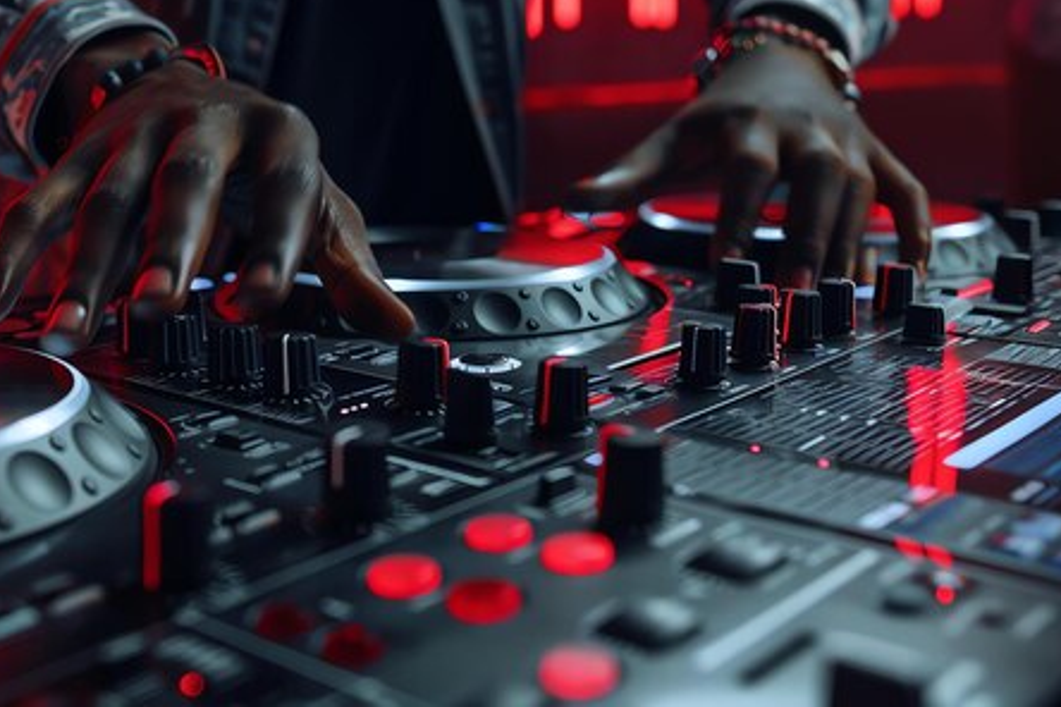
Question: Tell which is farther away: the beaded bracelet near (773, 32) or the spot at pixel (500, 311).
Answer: I'd go with the beaded bracelet near (773, 32).

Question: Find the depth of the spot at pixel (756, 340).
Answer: The camera is 77.3cm from the spot at pixel (756, 340).

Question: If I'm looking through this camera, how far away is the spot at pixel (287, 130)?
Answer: Close to 76.4cm.

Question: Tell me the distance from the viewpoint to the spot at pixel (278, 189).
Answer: I'd say 73.8cm.

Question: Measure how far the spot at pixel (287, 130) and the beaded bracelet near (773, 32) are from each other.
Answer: Roughly 37.7cm.

